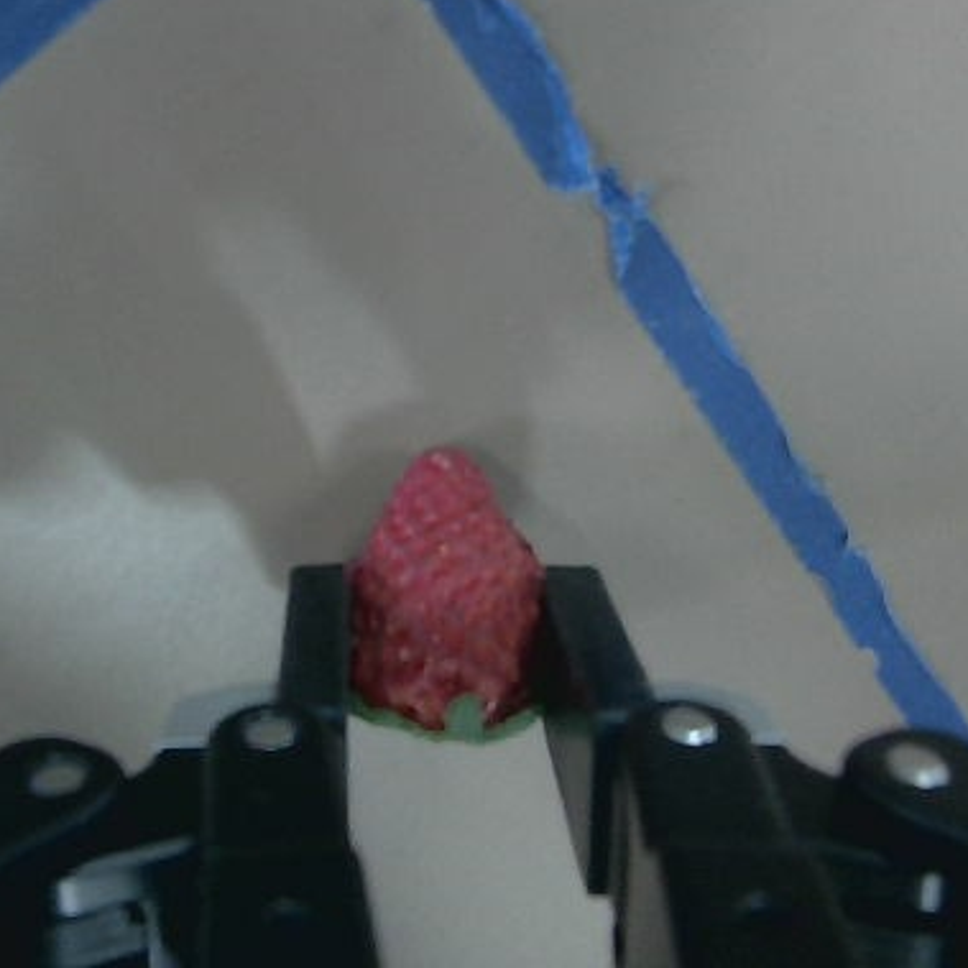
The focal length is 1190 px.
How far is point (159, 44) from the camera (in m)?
0.13
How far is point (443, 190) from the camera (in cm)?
15.3
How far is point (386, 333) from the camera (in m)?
0.16
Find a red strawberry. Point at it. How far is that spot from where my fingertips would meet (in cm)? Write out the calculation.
Where the fingertips would meet: at (447, 641), depth ≈ 15.9 cm
Red strawberry: at (448, 578), depth ≈ 14.5 cm
Forward = object depth − fingertip depth = 14.5 − 15.9 = -1.4 cm
Right of the fingertips ≈ -0.1 cm
Down from the fingertips ≈ -1.1 cm
Total distance = √(forward² + right² + down²) = √((-1.4)² + (-0.1)² + (-1.1)²) = 1.8 cm
